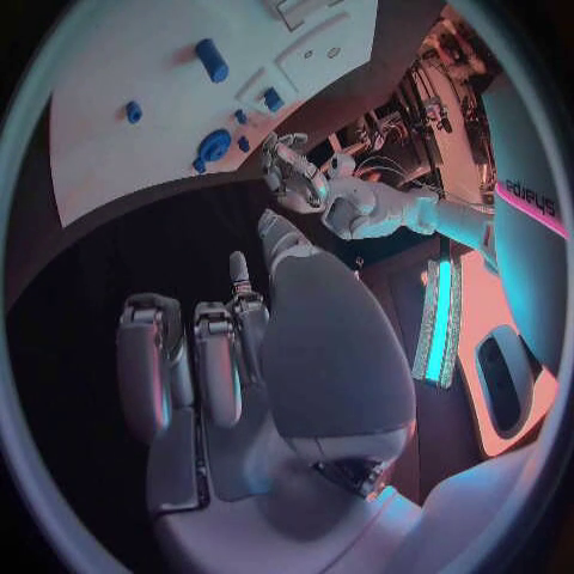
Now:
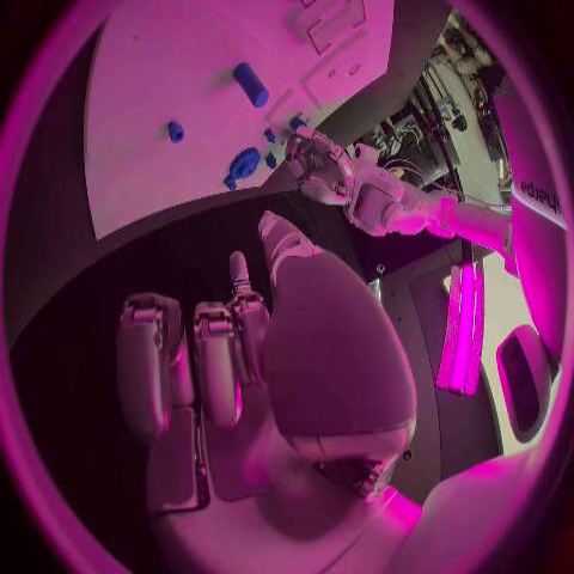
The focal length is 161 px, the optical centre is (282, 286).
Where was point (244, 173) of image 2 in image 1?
[214, 157]
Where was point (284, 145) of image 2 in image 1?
[257, 128]
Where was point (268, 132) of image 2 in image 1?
[239, 113]
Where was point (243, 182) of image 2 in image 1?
[214, 166]
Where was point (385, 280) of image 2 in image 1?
[364, 272]
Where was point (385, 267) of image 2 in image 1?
[364, 260]
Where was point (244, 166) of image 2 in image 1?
[214, 149]
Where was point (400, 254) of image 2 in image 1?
[379, 247]
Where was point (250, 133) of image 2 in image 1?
[219, 114]
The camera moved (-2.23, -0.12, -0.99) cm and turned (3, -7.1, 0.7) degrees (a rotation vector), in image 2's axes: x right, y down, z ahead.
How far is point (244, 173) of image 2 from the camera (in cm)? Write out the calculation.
In image 1: (214, 157)
Lens distortion: too large to triangulate
Depth by eye ≈ 26.3 cm
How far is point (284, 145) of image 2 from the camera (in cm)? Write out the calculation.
In image 1: (257, 128)
Lens distortion: too large to triangulate
Depth by eye ≈ 29.4 cm
